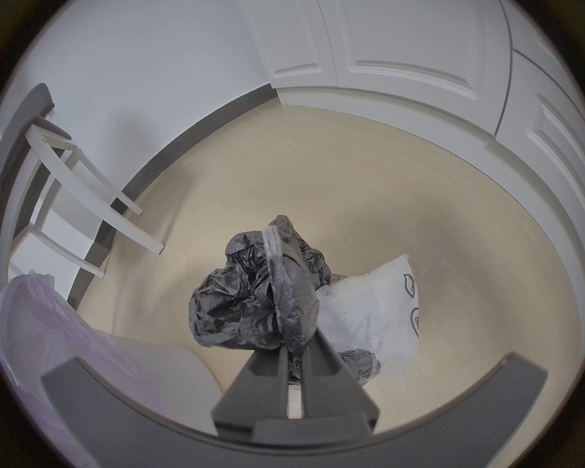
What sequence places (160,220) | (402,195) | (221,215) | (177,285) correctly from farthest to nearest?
(160,220) → (221,215) → (177,285) → (402,195)

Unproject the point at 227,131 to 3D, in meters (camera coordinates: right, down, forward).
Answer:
(-0.302, -0.480, 0.625)

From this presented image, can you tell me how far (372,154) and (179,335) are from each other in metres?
0.485

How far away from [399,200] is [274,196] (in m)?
0.214

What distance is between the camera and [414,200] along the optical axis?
0.205 m

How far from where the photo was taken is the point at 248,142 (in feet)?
1.532

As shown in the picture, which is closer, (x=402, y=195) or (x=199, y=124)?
(x=402, y=195)

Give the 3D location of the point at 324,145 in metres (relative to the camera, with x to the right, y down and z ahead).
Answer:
(0.076, -0.211, 0.339)

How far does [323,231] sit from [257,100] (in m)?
0.920

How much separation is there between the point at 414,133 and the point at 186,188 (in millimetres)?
652

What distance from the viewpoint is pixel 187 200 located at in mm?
389

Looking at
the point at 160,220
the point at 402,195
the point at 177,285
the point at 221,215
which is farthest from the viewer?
the point at 160,220

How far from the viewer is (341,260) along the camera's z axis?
194 millimetres

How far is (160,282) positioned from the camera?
26.6cm

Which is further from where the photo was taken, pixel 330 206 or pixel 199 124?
pixel 199 124

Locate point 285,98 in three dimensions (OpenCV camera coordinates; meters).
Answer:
(-0.029, -0.606, 0.568)

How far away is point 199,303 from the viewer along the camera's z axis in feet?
0.196

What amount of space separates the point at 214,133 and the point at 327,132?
0.639 meters

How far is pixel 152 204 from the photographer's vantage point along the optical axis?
18.97 inches

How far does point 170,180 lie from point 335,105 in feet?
2.252

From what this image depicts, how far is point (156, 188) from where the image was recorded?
0.564 meters

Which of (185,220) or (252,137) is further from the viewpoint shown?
(252,137)

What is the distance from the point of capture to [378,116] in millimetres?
325
